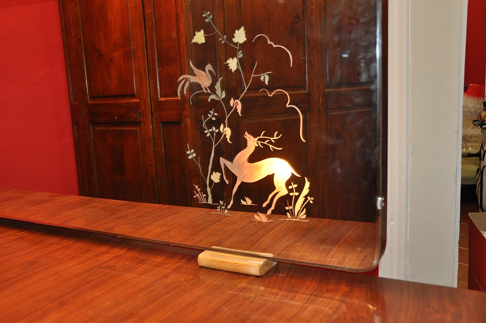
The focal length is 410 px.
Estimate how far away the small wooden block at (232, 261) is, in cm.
76.3
